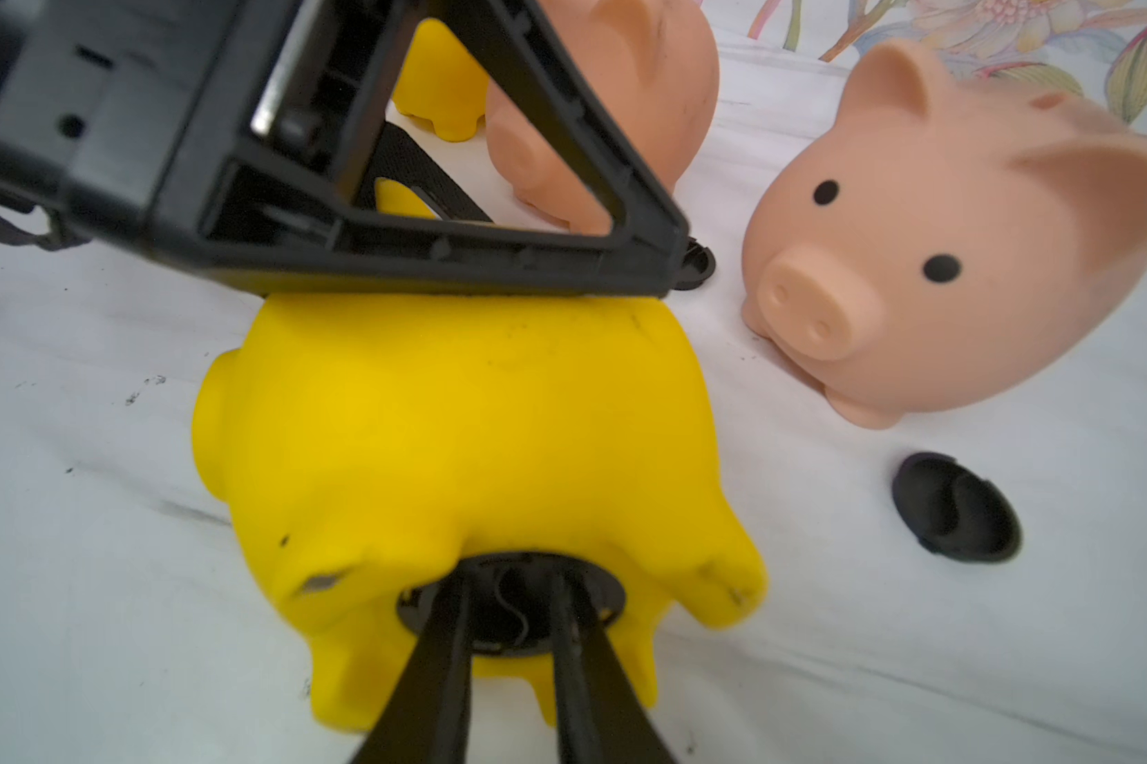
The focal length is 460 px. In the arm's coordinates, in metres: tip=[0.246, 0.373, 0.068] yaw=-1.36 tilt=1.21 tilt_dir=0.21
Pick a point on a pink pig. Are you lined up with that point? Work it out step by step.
Pink pig: at (937, 246)
Where the gripper would land if it went straight down: (512, 600)
Gap right in the image ≈ 0.118 m
Gap up in the image ≈ 0.077 m
Image right, in the arm's axes = (cos(yaw), sin(yaw)) = (cos(-1.36), sin(-1.36)) = (0.209, -0.978)
Image up, in the arm's axes = (-sin(yaw), cos(yaw)) = (0.978, 0.209)
Move = gap right * image right + gap up * image up = 0.118 * (0.209, -0.978) + 0.077 * (0.978, 0.209) = (0.100, -0.099) m
Target = tip + move = (0.246, 0.373) + (0.100, -0.099) = (0.346, 0.274) m
Distance to move = sqrt(0.100^2 + (-0.099)^2) = 0.141 m
Lined up (within 0.02 m)? 0.141 >= 0.02, so no
